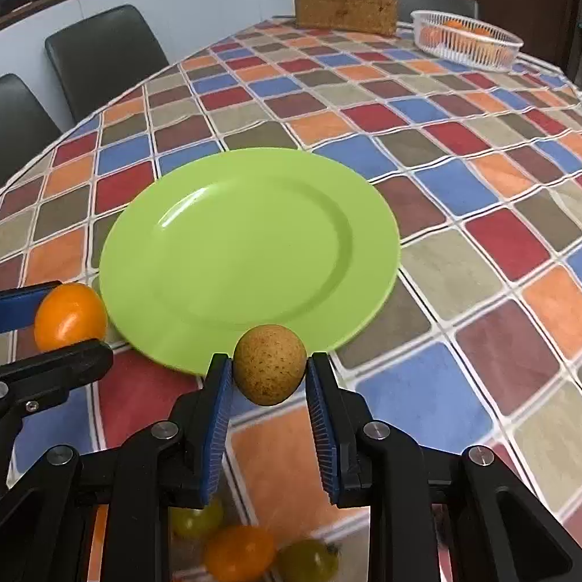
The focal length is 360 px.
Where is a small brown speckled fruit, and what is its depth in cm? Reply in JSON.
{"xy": [270, 364], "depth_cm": 11.2}
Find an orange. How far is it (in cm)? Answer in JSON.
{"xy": [70, 315], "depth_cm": 12.1}
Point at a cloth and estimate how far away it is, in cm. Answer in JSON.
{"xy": [494, 194], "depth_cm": 28.9}
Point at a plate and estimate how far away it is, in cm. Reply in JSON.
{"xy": [253, 240], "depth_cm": 26.6}
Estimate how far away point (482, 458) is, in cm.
6.3
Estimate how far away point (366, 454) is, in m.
0.07
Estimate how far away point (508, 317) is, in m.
0.21
